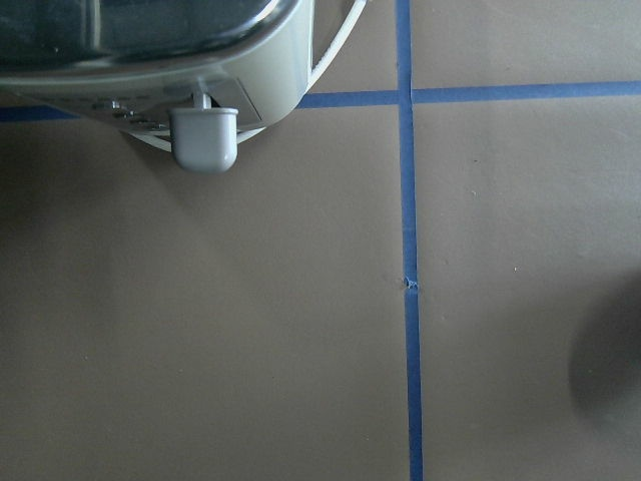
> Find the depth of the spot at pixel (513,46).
roughly 32.8 centimetres
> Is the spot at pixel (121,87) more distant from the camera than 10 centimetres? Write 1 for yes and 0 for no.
1
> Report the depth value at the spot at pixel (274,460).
roughly 35.1 centimetres
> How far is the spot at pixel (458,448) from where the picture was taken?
roughly 35.4 centimetres
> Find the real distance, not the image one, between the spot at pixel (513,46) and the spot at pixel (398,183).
roughly 12.5 centimetres
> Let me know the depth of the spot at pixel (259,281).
roughly 33.9 centimetres
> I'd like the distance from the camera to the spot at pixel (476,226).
roughly 33.9 centimetres
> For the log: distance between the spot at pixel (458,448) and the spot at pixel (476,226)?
roughly 16.9 centimetres
